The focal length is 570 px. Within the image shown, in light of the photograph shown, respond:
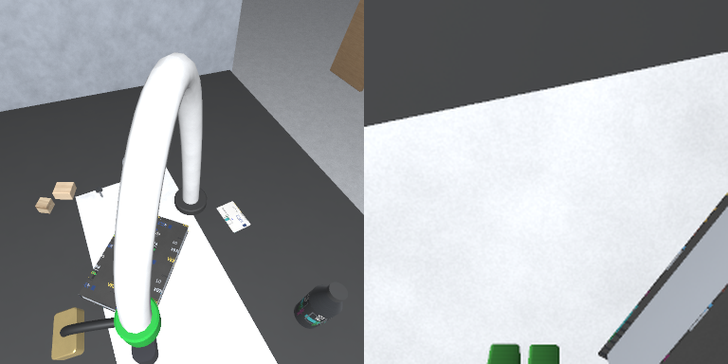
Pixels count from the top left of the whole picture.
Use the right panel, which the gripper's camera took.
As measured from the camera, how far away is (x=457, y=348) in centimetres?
16.6

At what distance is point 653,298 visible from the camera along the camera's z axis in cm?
15.8

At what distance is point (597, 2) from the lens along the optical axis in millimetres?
129

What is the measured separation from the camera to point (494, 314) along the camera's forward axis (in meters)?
0.162

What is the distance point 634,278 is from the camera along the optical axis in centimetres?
15.7

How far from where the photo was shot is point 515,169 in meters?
0.145

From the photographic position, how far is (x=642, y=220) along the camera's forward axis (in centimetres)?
15.0
